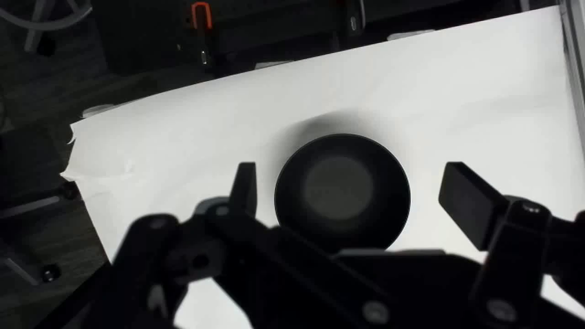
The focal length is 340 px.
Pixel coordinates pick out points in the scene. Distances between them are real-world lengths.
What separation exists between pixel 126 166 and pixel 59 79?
4.008 ft

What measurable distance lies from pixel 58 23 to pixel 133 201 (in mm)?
1085

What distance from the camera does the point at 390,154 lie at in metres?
0.41

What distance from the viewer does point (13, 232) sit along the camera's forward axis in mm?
1588

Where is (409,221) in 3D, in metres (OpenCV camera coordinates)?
(0.166, 0.080, 0.486)

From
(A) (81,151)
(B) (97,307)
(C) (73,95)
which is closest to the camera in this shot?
(B) (97,307)

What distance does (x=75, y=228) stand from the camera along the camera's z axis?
5.096ft

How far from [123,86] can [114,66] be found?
0.97m

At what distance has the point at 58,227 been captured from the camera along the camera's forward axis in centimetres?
156.1

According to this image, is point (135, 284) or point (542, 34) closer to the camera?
point (135, 284)

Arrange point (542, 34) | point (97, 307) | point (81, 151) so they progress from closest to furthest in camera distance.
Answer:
point (97, 307)
point (542, 34)
point (81, 151)

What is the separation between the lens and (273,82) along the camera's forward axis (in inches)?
18.29

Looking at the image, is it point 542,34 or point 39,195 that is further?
point 39,195

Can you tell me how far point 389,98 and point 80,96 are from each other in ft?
4.64

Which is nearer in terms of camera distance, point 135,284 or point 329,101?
point 135,284

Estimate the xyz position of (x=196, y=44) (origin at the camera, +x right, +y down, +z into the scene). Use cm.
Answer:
(-14.9, -18.6, 51.1)

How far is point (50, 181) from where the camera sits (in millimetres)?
1475

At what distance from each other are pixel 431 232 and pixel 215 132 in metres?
0.34

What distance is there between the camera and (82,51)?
4.564ft

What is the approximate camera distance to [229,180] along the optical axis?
19.66 inches

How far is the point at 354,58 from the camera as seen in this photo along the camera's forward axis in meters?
0.45

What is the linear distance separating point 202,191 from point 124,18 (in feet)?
0.95

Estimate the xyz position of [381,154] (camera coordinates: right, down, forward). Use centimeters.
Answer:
(11.0, -1.5, 42.1)
